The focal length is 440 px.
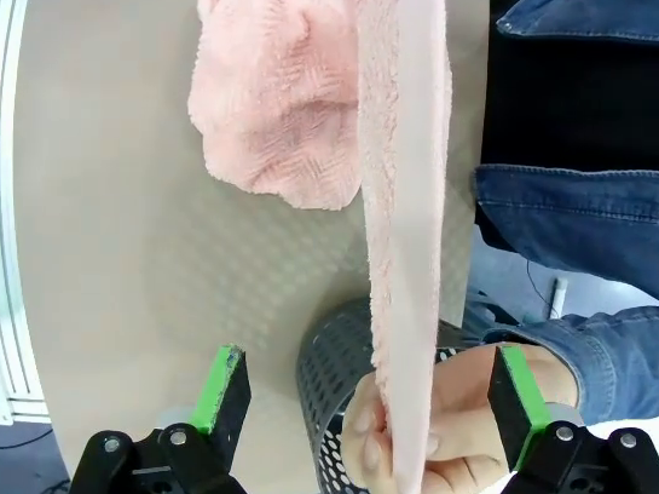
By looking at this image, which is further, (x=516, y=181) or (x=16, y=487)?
(x=16, y=487)

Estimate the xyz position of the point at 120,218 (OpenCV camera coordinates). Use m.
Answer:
(-0.239, -0.032, 0.461)

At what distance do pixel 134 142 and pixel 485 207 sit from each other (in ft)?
1.45

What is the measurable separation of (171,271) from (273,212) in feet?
0.46

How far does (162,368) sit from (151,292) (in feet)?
0.33

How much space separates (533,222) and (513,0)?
337mm

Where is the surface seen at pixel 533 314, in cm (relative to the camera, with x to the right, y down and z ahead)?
(96.8, 32.2, 191.1)

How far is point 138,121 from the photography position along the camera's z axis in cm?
44.4

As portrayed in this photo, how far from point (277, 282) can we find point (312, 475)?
324 mm

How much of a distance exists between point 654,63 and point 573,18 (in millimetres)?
112

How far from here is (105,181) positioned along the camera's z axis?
0.45 metres

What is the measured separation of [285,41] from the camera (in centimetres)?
37.0

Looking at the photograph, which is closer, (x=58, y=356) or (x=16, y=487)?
(x=58, y=356)

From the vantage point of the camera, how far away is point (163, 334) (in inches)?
19.90

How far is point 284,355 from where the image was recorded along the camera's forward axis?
55.6 centimetres

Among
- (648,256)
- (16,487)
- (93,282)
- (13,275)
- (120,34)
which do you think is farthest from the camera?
(16,487)

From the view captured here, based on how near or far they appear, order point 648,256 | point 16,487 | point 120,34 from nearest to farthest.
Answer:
point 648,256, point 120,34, point 16,487

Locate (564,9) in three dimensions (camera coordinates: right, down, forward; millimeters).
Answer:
(258, -266, 388)

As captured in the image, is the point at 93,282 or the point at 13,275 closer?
the point at 93,282

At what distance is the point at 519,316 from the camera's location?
1.88 metres

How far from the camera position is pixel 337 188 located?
0.52 meters

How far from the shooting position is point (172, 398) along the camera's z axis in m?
0.53

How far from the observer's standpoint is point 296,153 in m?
0.48
